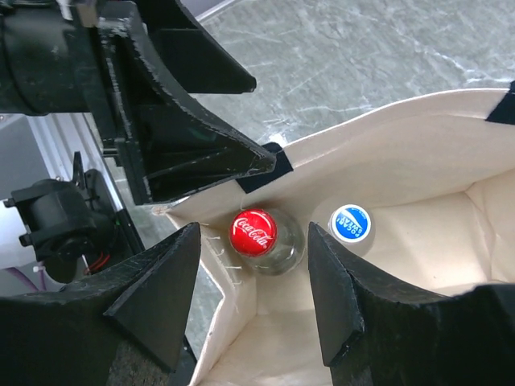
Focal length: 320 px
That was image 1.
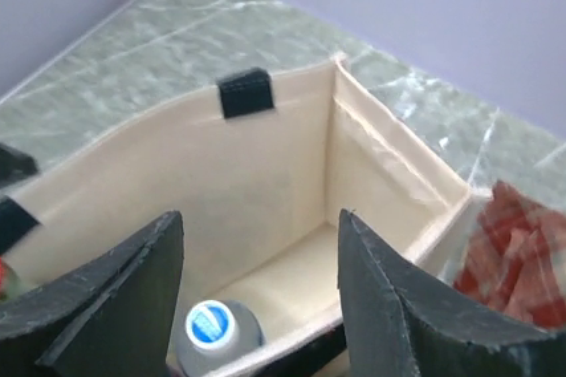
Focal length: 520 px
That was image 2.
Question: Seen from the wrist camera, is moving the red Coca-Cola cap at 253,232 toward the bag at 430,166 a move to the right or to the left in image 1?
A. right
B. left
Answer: A

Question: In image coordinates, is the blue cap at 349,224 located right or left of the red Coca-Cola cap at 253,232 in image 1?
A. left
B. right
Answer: B

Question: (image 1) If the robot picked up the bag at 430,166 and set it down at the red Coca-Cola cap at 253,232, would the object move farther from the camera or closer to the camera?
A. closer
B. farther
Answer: A

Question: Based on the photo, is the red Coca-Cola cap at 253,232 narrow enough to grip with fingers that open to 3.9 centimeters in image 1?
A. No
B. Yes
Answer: B

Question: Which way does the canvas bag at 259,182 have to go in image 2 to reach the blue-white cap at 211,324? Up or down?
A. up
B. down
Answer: B

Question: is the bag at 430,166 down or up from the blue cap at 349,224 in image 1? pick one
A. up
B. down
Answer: A

